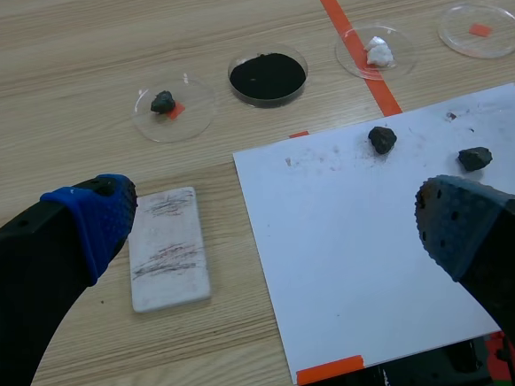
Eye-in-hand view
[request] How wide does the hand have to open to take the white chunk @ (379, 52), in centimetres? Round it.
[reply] 3
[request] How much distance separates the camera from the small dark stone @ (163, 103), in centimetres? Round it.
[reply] 36
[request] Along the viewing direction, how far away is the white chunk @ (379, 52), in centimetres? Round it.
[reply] 38
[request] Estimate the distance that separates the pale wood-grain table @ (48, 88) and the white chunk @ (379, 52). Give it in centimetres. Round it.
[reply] 38
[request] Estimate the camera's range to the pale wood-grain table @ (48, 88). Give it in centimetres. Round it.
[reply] 41
